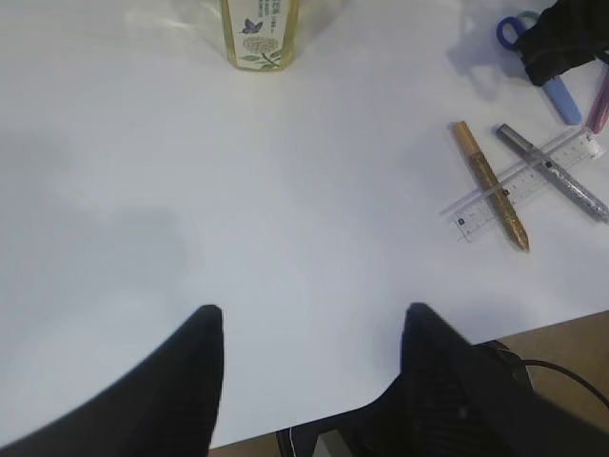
From the camera, how far is the bottle at <259, 33>? Answer in mm. Number only.
Answer:
361
Can you tell how far the point at <231, 92> is from the camera? Answer in mm. Number only.
Answer:
418
Estimate the camera's range to the point at <466, 367>. Answer in mm. Number only.
Answer:
87
Report the depth value at the point at <391, 208>. Answer in mm. Number only.
Answer:
413
